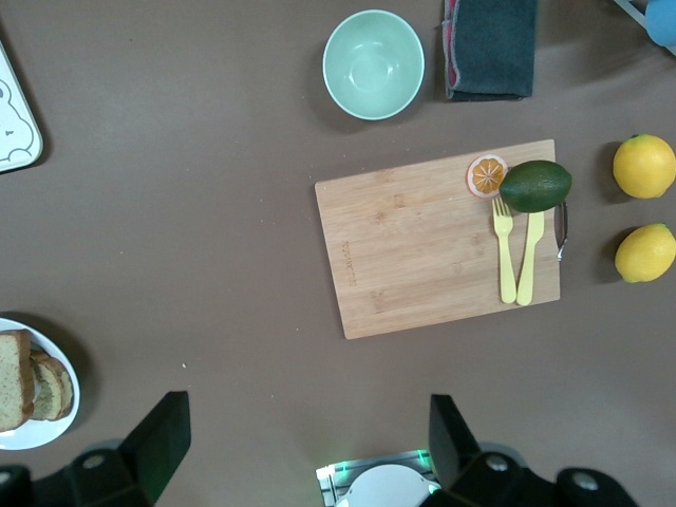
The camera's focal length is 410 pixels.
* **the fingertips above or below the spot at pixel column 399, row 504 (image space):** Above.
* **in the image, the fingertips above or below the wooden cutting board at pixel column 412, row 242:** Below.
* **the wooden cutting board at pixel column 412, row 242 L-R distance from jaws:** 117 mm right.
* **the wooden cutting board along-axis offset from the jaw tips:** 424 mm.
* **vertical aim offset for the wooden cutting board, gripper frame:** 29 mm up.
